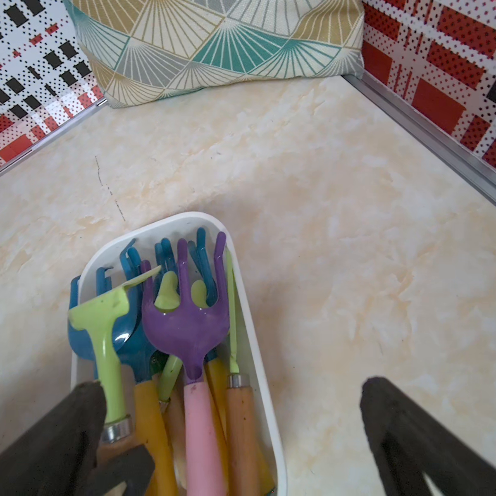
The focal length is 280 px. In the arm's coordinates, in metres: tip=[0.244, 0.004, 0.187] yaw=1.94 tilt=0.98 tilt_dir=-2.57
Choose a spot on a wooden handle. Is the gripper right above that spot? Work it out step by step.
Wooden handle: pixel (242, 436)
Spot straight below the gripper: (289, 401)
Offset right in the picture ~ -0.031 m
Offset up in the picture ~ -0.021 m
Picture right, in the arm's axes = (cos(yaw), sin(yaw)) = (cos(1.94), sin(1.94)) = (-0.361, 0.933)
Picture up, in the arm's axes = (-sin(yaw), cos(yaw)) = (-0.933, -0.361)
Move = offset right * picture right + offset up * picture up = -0.031 * (-0.361, 0.933) + (-0.021) * (-0.933, -0.361) = (0.031, -0.021) m
Target = tip + move = (0.244, 0.004) + (0.031, -0.021) = (0.275, -0.017) m
Length of the move = sqrt(0.031**2 + (-0.021)**2) = 0.037 m
Lined up (within 0.02 m)? 0.037 >= 0.02, so no
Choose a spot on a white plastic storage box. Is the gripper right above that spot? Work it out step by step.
White plastic storage box: pixel (179, 226)
Spot straight below the gripper: (289, 401)
Offset right in the picture ~ -0.089 m
Offset up in the picture ~ 0.146 m
Picture right, in the arm's axes = (cos(yaw), sin(yaw)) = (cos(1.94), sin(1.94)) = (-0.361, 0.933)
Picture up, in the arm's axes = (-sin(yaw), cos(yaw)) = (-0.933, -0.361)
Move = offset right * picture right + offset up * picture up = -0.089 * (-0.361, 0.933) + 0.146 * (-0.933, -0.361) = (-0.104, -0.136) m
Target = tip + move = (0.244, 0.004) + (-0.104, -0.136) = (0.140, -0.132) m
Length of the move = sqrt((-0.104)**2 + (-0.136)**2) = 0.171 m
Lined up (within 0.02 m)? 0.171 >= 0.02, so no
